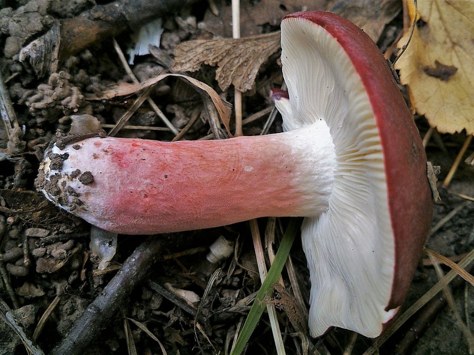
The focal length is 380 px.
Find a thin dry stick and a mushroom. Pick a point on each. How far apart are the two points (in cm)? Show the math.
Thin dry stick: at (137, 82), depth ≈ 11.2 cm
Mushroom: at (284, 176), depth ≈ 9.2 cm
Gap in the image plane ≈ 4.9 cm
Depth gap = 11.2 - 9.2 = 2.0 cm
Straight-line distance = √(gap in the image plane² + depth gap²) = √(4.9² + 2.0²) = 5.3 cm
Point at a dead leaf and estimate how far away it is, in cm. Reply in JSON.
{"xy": [152, 81], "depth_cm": 10.9}
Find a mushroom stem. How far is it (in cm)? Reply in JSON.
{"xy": [191, 180], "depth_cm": 8.8}
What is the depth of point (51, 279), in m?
0.098
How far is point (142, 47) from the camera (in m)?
0.116
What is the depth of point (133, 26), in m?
0.112
